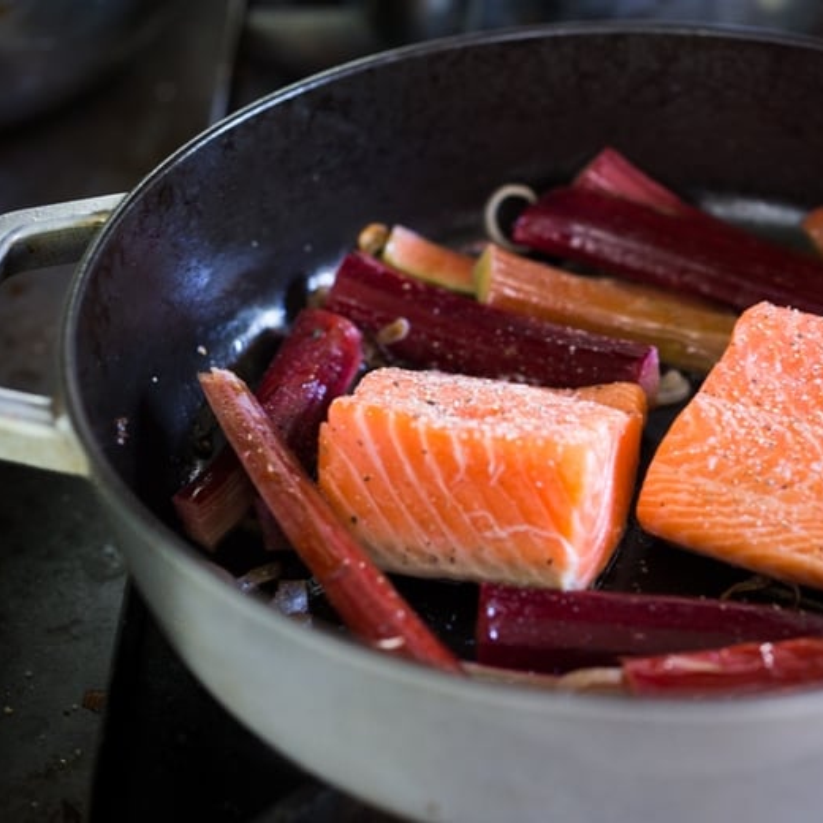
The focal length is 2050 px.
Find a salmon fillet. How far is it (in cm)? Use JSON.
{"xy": [814, 456], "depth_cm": 43.8}
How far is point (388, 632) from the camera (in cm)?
39.9
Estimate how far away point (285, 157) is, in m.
0.510
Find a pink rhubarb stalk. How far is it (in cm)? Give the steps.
Pixel: (320, 530)
Edges: (203, 375), (443, 670)
Span in the image = sqrt((443 - 203)^2 + (670 - 375)^2) = 380 px
Real span: about 7.8 cm
Distance = focal length * real span / span in the image = 2050 * 7.8 / 380 = 42.1 cm
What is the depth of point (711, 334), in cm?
50.4
